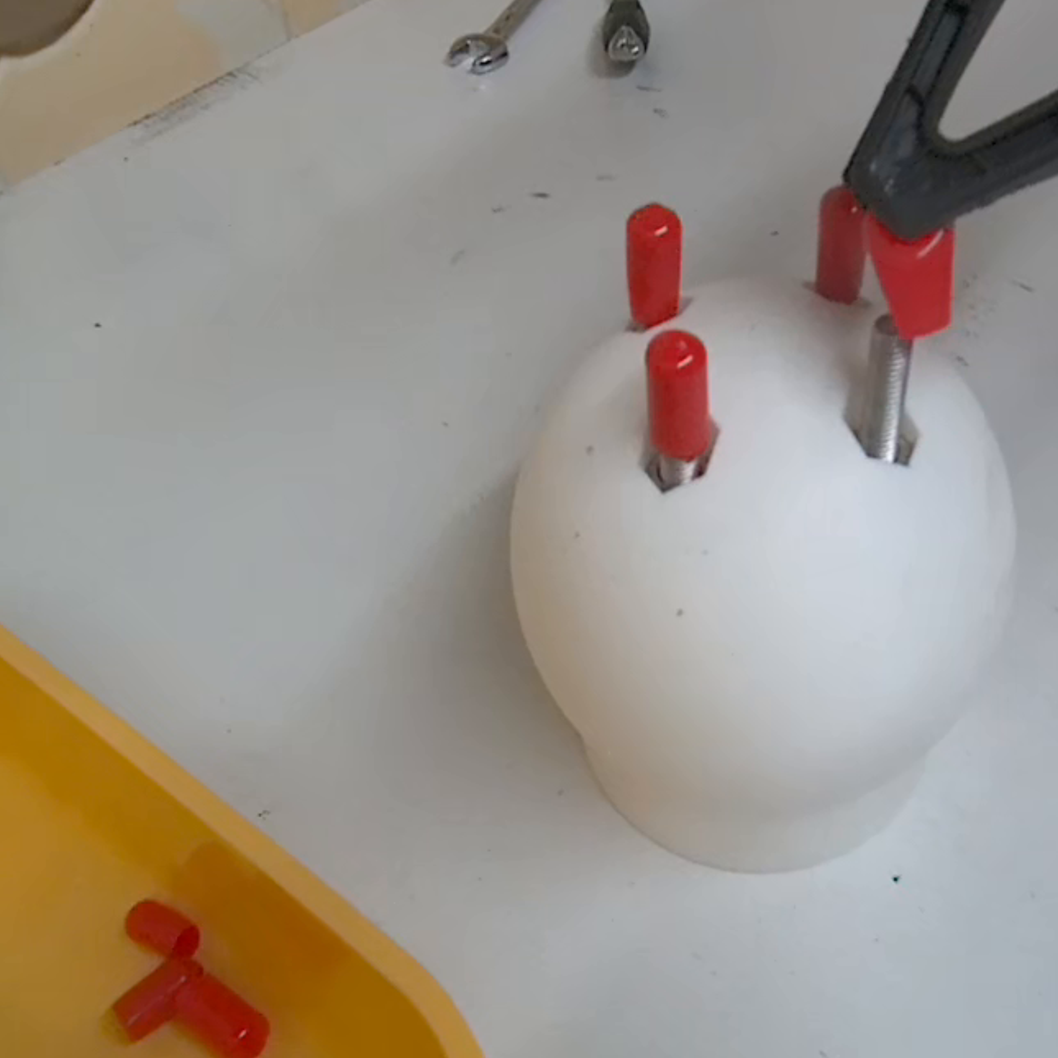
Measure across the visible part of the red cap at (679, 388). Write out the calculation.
True size ≈ 2.3 cm
Edge pixels: (676, 329), (684, 459)
Size in pixels = √((684 − 676)² + (459 − 329)²) = 130 px
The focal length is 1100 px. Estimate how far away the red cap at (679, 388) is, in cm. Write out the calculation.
Depth = focal length × true size ÷ size in pixels = 1100 × 2.3 ÷ 130 = 19.5 cm
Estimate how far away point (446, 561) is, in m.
0.349
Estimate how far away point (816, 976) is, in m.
0.260
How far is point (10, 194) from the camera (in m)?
0.505
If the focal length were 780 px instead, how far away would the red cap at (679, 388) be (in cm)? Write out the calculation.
Depth = focal length × true size ÷ size in pixels = 780 × 2.3 ÷ 130 = 13.8 cm
